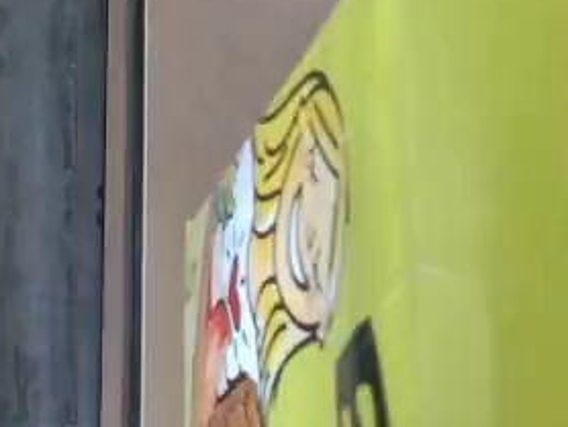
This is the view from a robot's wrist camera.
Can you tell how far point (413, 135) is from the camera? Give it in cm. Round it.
It's 12 centimetres away.
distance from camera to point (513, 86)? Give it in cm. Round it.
That's 12 centimetres.
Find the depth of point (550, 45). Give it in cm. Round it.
It's 12 centimetres away.
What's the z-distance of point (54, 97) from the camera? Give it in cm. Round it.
The camera is 102 centimetres from point (54, 97).
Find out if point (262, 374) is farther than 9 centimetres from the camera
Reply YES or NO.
YES
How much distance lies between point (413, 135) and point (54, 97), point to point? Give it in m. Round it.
Approximately 0.92 metres.
